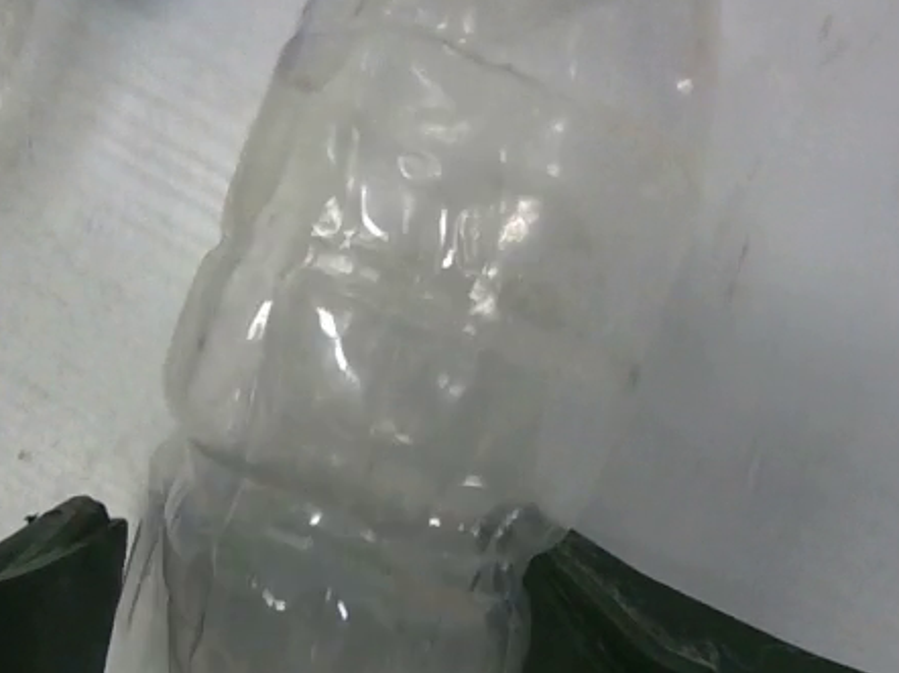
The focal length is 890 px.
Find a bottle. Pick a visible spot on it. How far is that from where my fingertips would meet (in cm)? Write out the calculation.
Where the fingertips would meet: at (303, 520), depth ≈ 14.9 cm
Bottle: at (420, 320), depth ≈ 13.8 cm
Forward = object depth - fingertip depth = 13.8 - 14.9 = -1.1 cm
Right of the fingertips ≈ 1.8 cm
Down from the fingertips ≈ -3.2 cm
Distance = √(forward² + right² + down²) = √((-1.1)² + 1.8² + (-3.2)²) = 3.8 cm
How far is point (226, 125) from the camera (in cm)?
15.4
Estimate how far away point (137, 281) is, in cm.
15.9
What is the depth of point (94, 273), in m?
0.160
